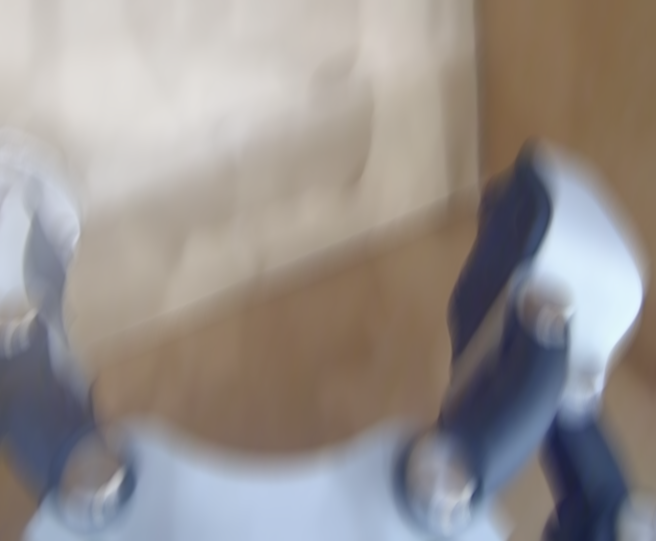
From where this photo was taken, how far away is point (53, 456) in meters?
0.065 m

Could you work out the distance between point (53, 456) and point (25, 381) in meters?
0.014 m

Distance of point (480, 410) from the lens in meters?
0.071 m

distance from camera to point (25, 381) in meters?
0.072 m

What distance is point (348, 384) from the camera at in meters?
0.192 m

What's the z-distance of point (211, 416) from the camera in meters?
0.191 m

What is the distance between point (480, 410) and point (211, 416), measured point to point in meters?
0.143 m

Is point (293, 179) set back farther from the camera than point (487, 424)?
yes

